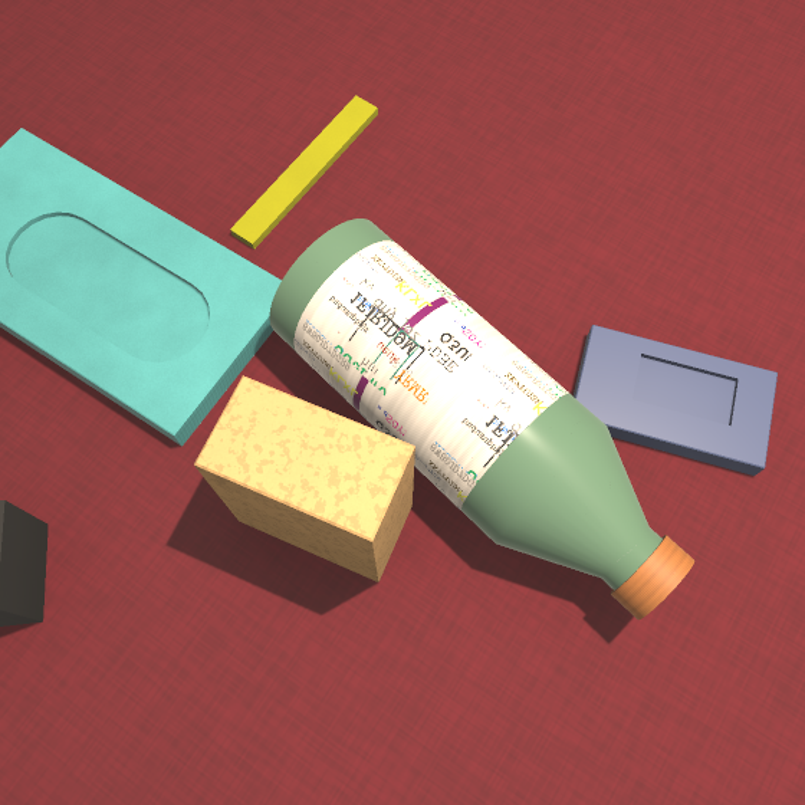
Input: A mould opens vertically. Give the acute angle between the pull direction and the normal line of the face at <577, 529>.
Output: 41°.
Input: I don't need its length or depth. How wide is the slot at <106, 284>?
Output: 1.7 in.
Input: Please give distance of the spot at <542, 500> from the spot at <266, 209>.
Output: 7.9 in.
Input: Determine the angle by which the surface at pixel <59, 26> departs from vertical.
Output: 90°.
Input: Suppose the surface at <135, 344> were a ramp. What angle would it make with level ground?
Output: 0°.
